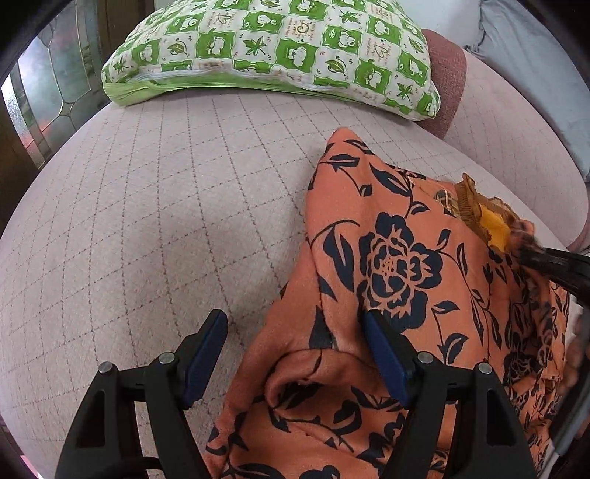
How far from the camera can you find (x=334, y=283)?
0.345ft

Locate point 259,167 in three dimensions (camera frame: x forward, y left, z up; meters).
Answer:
(0.181, 0.030, 0.073)

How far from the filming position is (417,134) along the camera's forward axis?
27.9cm

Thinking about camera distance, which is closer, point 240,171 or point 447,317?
point 447,317

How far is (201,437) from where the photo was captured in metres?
0.086

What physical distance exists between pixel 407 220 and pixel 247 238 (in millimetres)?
112

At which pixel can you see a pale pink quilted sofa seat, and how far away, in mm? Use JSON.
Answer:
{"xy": [155, 206], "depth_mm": 149}

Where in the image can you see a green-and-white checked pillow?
(273, 52)

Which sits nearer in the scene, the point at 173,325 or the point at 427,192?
the point at 173,325

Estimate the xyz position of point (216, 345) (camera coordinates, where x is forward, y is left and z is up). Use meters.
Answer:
(0.094, 0.036, -0.043)

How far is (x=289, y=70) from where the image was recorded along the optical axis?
0.647 ft

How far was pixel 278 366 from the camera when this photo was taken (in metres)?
0.092

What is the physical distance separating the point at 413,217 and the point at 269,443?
0.555 ft

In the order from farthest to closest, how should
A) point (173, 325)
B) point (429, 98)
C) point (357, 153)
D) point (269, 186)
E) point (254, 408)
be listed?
point (429, 98) > point (269, 186) > point (357, 153) > point (173, 325) > point (254, 408)

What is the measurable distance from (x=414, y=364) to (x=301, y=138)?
215 millimetres

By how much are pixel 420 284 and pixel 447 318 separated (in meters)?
0.031

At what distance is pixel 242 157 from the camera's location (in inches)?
7.28

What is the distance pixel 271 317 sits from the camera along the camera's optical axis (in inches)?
3.97

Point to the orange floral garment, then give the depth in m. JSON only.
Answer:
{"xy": [406, 258], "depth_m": 0.134}

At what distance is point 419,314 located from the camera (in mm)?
119
